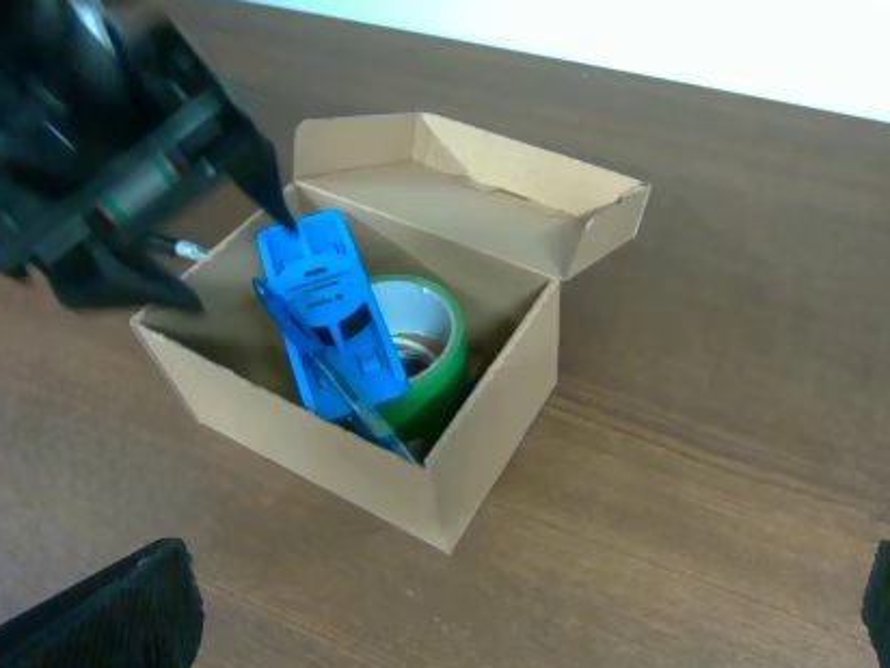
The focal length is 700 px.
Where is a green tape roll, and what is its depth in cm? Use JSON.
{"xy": [422, 312], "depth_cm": 43.3}
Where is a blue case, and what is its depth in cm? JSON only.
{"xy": [312, 262], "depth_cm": 40.1}
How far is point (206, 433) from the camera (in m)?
0.447
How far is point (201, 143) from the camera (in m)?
0.264
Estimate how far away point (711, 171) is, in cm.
61.9
